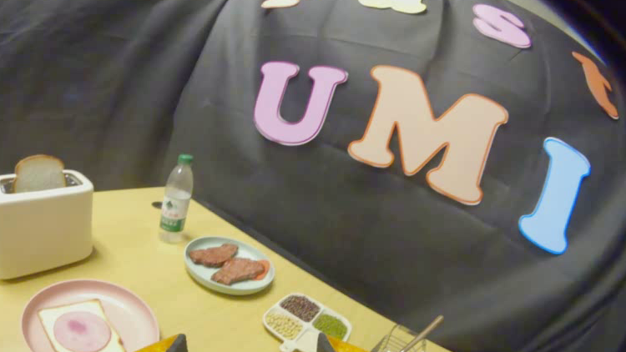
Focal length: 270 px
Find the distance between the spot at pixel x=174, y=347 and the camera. 9.0 centimetres
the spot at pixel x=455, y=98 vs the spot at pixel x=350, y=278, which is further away the spot at pixel x=350, y=278
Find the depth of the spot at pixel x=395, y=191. 62.3 centimetres
